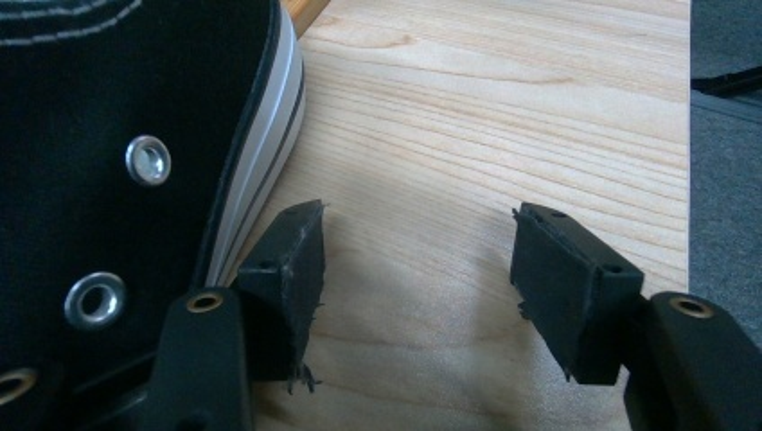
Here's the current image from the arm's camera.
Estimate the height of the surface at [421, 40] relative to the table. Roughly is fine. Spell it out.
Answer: zero centimetres
